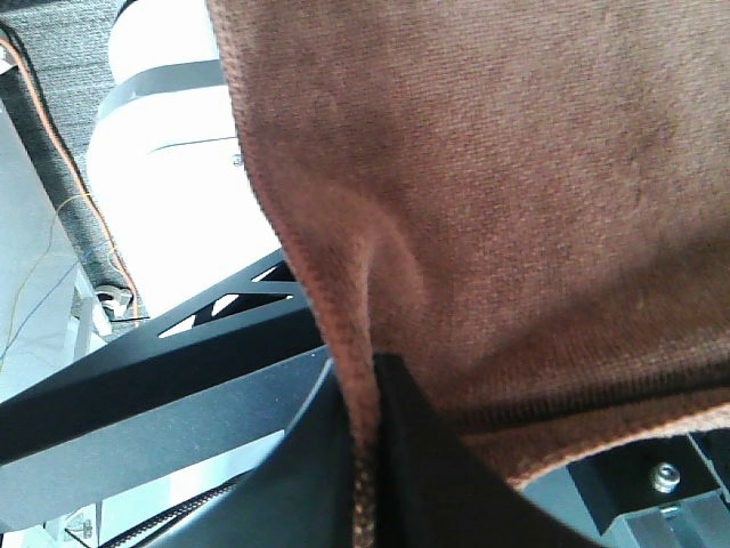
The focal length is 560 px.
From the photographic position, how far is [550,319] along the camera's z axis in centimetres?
15.3

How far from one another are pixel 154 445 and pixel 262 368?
5.8 centimetres

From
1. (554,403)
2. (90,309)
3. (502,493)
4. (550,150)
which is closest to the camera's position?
(502,493)

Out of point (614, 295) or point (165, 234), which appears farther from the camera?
point (165, 234)

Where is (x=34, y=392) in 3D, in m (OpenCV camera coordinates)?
(-0.140, 0.061, 0.243)

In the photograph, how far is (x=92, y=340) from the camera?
3.548 ft

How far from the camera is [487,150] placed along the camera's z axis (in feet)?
0.53

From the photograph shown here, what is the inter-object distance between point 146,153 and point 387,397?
326mm

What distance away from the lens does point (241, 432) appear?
0.29m

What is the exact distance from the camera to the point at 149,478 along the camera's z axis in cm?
27.0

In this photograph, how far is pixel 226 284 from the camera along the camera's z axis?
34.0 cm

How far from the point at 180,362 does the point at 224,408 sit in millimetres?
31

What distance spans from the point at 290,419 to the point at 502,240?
19.5cm

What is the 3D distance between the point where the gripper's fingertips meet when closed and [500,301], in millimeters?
52

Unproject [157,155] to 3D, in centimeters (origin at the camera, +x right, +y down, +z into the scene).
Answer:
(-13.5, -6.1, 37.3)

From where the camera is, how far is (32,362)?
2.819 feet

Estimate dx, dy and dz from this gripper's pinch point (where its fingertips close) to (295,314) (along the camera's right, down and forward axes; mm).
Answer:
(-35, 3, 178)

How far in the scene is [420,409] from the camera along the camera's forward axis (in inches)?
3.66

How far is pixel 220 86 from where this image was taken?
14.55 inches

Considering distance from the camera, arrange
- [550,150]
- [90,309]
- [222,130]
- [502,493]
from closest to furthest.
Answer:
[502,493] → [550,150] → [222,130] → [90,309]

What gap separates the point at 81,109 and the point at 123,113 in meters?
0.65

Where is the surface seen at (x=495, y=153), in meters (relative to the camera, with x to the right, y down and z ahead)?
(0.038, -0.027, 0.162)

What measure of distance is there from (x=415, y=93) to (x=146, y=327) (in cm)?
20.3

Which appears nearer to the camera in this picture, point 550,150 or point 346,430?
point 346,430

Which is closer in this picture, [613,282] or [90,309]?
[613,282]

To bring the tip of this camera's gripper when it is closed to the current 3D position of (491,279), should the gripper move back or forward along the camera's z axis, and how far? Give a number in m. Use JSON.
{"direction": "forward", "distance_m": 0.033}

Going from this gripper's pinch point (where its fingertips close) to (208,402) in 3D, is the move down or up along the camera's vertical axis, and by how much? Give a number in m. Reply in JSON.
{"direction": "down", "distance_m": 0.040}
